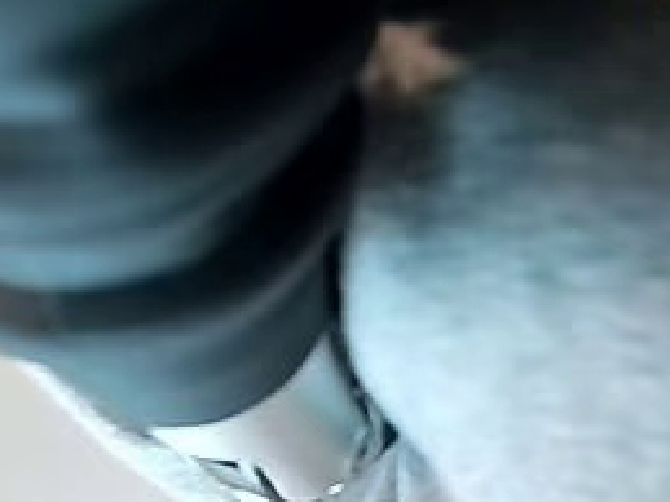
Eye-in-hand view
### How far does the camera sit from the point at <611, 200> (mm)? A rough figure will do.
72

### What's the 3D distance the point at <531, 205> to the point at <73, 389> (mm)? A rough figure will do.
46

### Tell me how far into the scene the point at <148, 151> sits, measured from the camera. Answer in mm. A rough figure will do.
60

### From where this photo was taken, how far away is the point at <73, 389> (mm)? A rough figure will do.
77

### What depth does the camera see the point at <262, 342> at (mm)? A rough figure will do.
80

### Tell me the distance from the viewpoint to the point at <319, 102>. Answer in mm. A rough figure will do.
77

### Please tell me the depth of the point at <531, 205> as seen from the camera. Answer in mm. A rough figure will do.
76

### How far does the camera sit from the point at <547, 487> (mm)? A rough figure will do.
71

